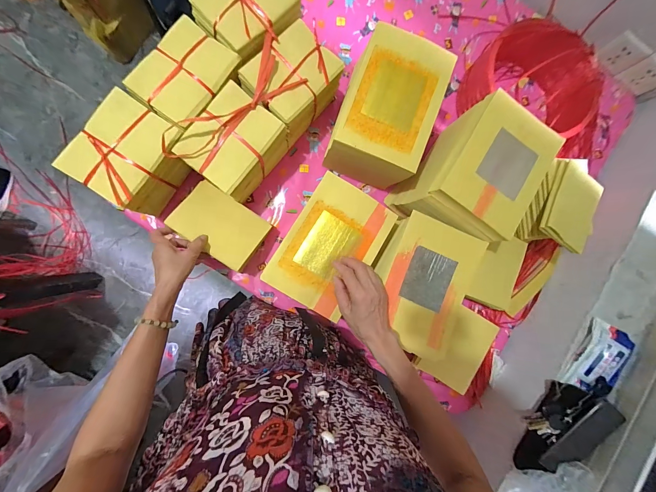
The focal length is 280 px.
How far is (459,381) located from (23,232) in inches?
65.89

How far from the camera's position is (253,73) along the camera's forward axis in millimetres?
492

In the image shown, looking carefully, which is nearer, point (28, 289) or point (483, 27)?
point (483, 27)

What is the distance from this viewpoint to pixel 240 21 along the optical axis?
19.23 inches

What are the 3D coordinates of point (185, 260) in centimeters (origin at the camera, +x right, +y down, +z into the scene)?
(-23.9, 2.4, 46.4)

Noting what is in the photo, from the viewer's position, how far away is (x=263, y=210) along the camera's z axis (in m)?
0.62

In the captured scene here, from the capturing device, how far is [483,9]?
714 millimetres

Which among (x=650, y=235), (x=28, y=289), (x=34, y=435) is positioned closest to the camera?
(x=650, y=235)

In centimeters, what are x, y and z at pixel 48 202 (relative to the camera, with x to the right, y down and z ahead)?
(-120.5, -18.9, 119.5)

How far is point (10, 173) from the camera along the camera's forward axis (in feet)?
3.78

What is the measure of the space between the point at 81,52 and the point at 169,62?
1225 millimetres

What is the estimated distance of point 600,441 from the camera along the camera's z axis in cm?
50.7

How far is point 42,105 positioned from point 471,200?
169.9 cm

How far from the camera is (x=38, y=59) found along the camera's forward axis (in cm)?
119.5

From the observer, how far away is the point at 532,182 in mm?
520

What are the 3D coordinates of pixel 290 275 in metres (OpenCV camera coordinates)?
(-0.067, 0.054, 0.496)

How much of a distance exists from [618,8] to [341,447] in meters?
1.09

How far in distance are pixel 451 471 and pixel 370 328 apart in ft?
0.66

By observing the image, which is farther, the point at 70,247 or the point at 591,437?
the point at 70,247

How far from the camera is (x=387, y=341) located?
427 mm

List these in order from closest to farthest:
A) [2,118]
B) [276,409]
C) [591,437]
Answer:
[276,409]
[591,437]
[2,118]

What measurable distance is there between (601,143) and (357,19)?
28.99 inches
